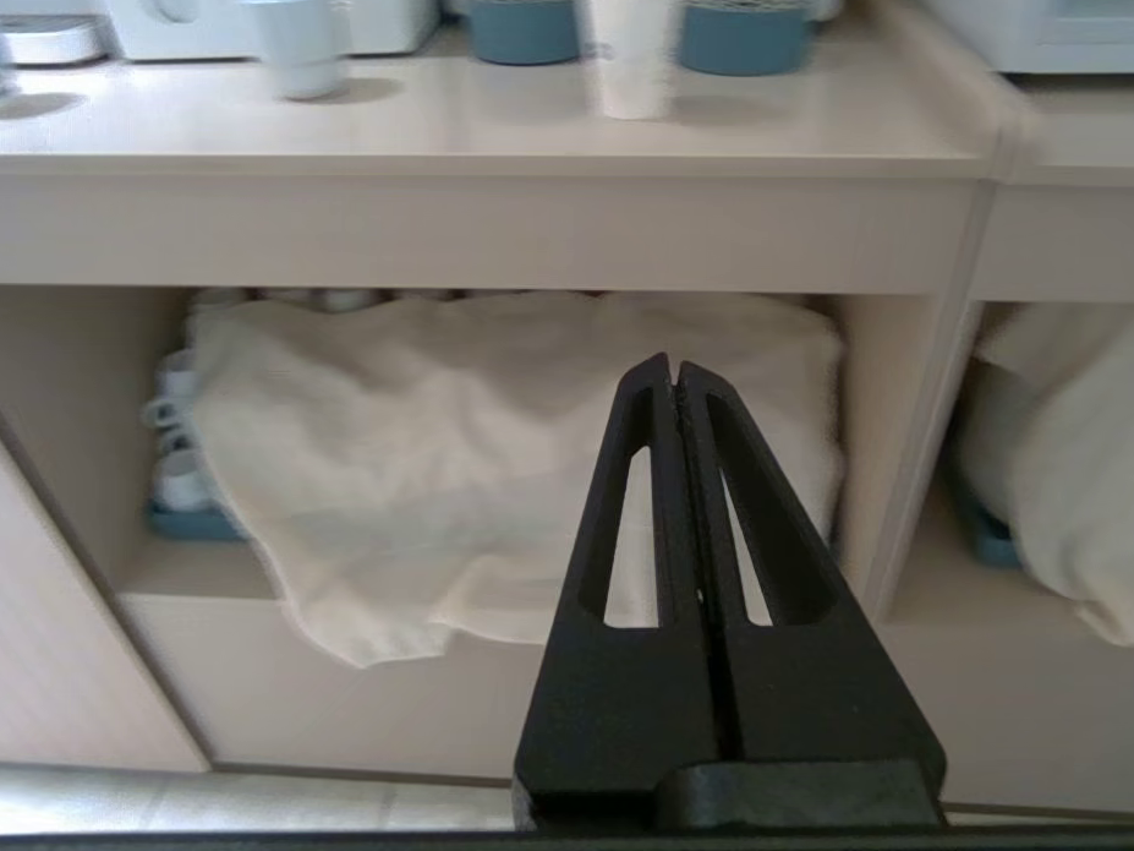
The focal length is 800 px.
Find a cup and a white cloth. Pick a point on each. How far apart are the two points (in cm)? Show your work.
Cup: at (296, 16), depth ≈ 60.3 cm
White cloth: at (400, 418), depth ≈ 83.5 cm
Offset across the image ≈ 30.6 cm
Depth offset = 83.5 − 60.3 = 23.2 cm
Straight-line distance = √(offset across the image² + depth offset²) = √(30.6² + 23.2²) = 38.4 cm
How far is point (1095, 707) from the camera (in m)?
0.877
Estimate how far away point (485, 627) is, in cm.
83.9
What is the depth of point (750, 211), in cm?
54.9
